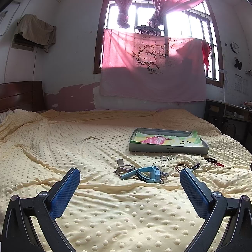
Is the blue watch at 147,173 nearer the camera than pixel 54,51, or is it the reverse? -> blue watch at 147,173
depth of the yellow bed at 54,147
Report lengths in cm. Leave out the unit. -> 45.0
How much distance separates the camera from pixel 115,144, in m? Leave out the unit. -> 0.530
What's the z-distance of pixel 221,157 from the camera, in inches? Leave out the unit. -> 15.3
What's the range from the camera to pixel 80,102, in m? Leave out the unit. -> 1.499
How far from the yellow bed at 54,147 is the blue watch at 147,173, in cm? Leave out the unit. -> 39.9
